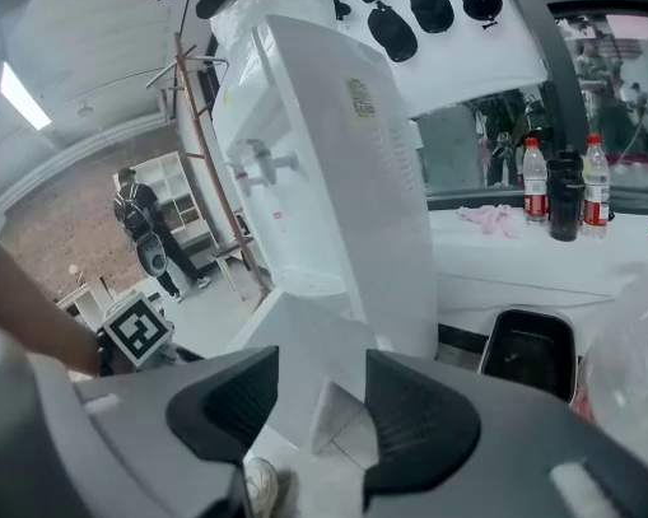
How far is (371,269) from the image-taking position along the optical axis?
0.266 metres

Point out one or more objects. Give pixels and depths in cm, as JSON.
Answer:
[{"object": "door", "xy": [293, 354], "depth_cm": 55.3}]

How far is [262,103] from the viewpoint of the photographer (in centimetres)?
21.7

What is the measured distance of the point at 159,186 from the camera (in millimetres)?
2187

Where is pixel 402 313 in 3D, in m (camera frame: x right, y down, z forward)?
(0.151, 0.105, 0.345)

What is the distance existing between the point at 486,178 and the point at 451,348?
0.659 meters

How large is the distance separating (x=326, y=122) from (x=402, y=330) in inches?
14.58

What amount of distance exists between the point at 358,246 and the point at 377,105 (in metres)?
0.235

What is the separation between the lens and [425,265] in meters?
0.402

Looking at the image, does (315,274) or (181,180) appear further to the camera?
(181,180)

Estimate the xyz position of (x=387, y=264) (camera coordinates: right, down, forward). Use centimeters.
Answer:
(9.9, 0.8, 29.2)

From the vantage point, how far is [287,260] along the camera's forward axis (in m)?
0.441

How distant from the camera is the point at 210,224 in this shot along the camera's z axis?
2702 mm

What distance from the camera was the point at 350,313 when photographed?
0.295m

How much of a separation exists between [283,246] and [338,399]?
1.698 feet

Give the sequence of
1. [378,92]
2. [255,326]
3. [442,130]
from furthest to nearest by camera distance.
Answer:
[442,130]
[255,326]
[378,92]

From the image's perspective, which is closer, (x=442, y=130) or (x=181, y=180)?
(x=442, y=130)

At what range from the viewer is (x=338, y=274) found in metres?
0.319
